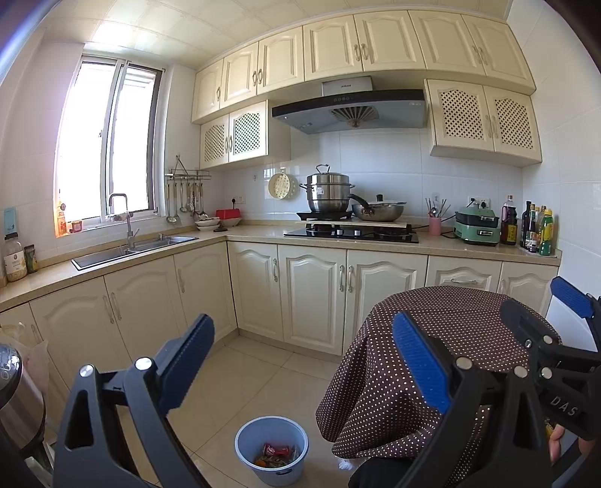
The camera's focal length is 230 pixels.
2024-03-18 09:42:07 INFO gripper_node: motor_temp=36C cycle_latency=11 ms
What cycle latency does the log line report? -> 11 ms
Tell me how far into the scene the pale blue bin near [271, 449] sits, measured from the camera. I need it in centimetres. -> Seen from the camera, the pale blue bin near [271, 449] lies at a depth of 66.8 centimeters.
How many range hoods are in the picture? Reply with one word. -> One
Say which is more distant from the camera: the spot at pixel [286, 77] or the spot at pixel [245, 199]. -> Checking the spot at pixel [286, 77] against the spot at pixel [245, 199], the farther from the camera turns out to be the spot at pixel [245, 199].
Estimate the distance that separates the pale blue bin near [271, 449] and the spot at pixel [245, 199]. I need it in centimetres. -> A straight line from the pale blue bin near [271, 449] to the spot at pixel [245, 199] would be 195.7 centimeters long.
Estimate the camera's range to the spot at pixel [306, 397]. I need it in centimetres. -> Measured from the camera, the spot at pixel [306, 397] is 107.6 centimeters away.
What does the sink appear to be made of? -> It looks like it's made of stainless steel.
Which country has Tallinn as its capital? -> Estonia
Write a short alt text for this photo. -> A wide view of a kitchen with cream cabinets, a gas stove and a sink by the window, with dark robotic gripper arms in the foreground.
